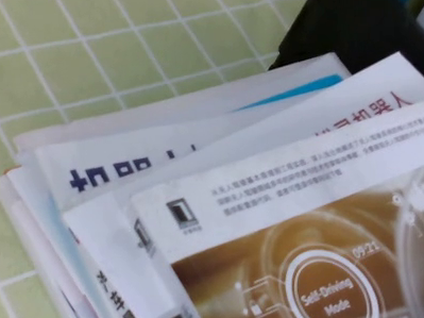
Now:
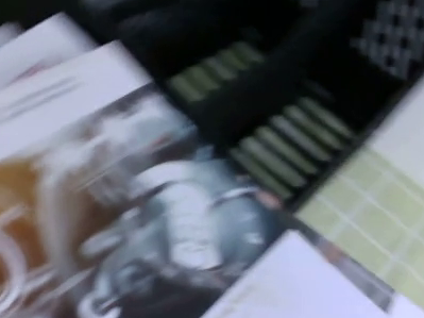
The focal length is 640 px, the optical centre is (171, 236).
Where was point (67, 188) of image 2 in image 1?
[422, 232]
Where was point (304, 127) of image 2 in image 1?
out of view
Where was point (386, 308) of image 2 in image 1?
out of view
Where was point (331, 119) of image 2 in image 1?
out of view
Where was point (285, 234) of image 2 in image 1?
out of view
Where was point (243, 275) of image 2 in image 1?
out of view
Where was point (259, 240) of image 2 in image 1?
out of view
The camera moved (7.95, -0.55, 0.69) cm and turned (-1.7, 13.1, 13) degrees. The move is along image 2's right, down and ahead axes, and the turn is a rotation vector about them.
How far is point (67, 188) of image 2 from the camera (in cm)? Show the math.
In image 1: (422, 232)
Lens distortion: small
Corrected for the turn = (422, 232) rotated by (1.7, -13.1, -13) degrees = (257, 177)
Parallax in x = 257 - 67 = 190 px
Pixels from centre = 257 - 171 = 86 px
Depth = (focal length * move right - pixels from centre * move ahead) / parallax = (640 * 7.95 - 86 * 0.69) / 190 = (5088 - 59.34) / 190 = 5028.66 / 190 = 26.5 cm
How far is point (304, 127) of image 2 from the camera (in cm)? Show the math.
In image 1: out of view, so can't triangulate
Estimated depth ≈ 52.7 cm
